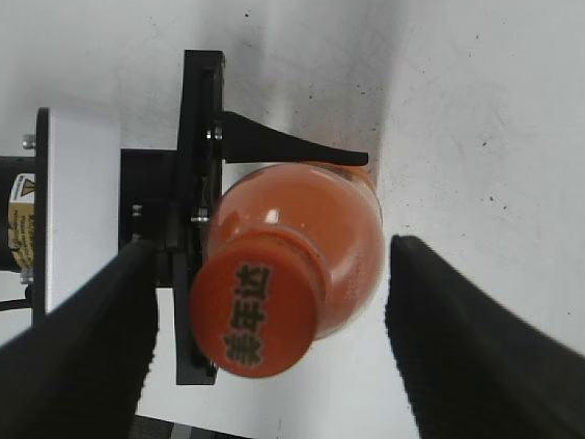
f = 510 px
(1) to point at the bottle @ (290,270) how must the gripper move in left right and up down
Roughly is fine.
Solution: right by 0 cm / up by 1 cm
